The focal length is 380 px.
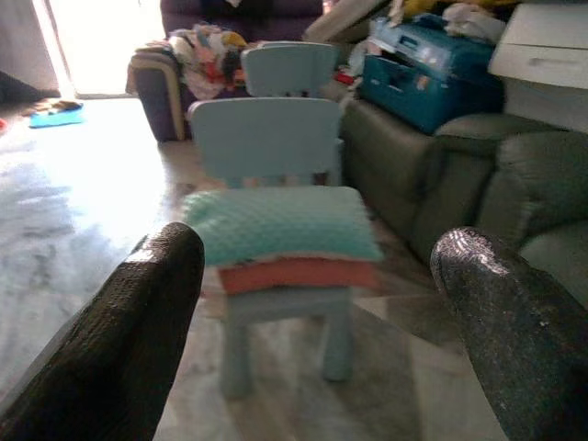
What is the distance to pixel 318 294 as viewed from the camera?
85.6cm

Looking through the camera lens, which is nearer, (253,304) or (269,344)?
(253,304)

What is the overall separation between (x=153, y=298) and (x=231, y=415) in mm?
966

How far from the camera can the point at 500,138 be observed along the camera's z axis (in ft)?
3.166

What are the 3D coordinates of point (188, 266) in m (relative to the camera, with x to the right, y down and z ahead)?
(-0.025, 0.011, 0.088)

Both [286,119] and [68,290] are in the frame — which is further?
[68,290]

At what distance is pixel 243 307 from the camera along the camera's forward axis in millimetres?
823

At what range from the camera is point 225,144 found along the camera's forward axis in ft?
3.027

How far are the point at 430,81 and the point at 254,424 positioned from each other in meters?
1.139

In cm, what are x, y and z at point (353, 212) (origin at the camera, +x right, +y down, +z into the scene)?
(13.0, -1.2, 86.0)

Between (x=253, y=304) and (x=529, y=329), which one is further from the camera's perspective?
(x=253, y=304)

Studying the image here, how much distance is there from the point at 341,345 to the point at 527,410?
917 mm

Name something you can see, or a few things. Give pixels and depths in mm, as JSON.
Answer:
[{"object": "teal pillow", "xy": [277, 225], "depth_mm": 799}]

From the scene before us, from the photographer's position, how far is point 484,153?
100.7 cm

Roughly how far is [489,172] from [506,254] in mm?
1055

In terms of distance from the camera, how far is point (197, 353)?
1053mm

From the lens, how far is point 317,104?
0.937 meters

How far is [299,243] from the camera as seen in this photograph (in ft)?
2.609
